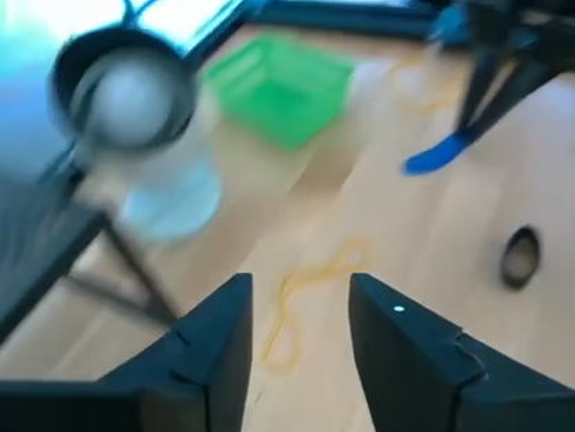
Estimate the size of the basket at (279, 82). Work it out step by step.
Physical span ~ 16.6 cm
Opposite edges: (212, 66), (341, 113)
Apparent span = sqrt((341 - 212)**2 + (113 - 66)**2) = 137 px
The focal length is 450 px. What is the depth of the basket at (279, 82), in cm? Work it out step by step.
Distance from the camera = focal length * physical span / apparent span = 450 * 16.6 / 137 = 54.5 cm
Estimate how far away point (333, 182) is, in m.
0.460
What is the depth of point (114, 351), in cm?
37.6
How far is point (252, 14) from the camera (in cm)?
70.6
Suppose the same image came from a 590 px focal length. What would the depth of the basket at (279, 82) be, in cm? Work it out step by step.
Distance from the camera = focal length * physical span / apparent span = 590 * 16.6 / 137 = 71.5 cm
